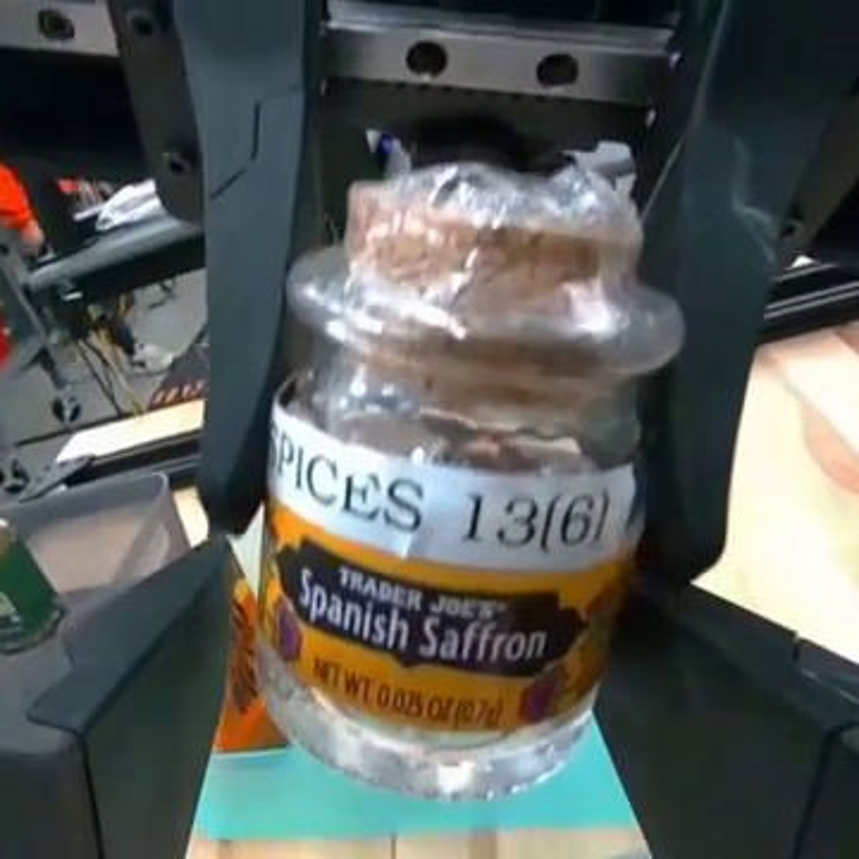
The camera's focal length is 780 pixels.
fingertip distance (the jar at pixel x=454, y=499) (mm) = 46
